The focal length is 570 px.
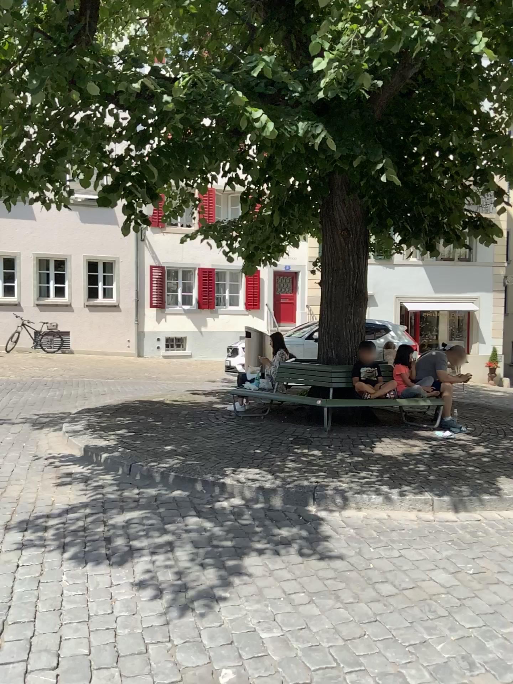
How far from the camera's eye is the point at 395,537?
360 cm

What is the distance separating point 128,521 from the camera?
3.82 m

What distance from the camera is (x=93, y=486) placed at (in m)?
4.52

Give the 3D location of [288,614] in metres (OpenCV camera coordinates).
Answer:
(0.15, 1.31, 2.71)

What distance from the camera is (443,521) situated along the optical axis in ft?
12.5

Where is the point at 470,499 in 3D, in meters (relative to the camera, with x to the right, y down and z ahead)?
(1.55, 1.16, 4.15)

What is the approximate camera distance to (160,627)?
2574mm

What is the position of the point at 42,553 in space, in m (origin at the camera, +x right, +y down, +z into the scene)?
(-1.26, 1.25, 3.34)

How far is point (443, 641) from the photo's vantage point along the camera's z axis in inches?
99.6

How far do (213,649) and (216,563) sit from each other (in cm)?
78

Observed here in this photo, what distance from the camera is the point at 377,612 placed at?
108 inches

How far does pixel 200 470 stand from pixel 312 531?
1.50 m

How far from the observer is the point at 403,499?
4.23m

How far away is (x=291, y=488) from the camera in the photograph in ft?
14.7
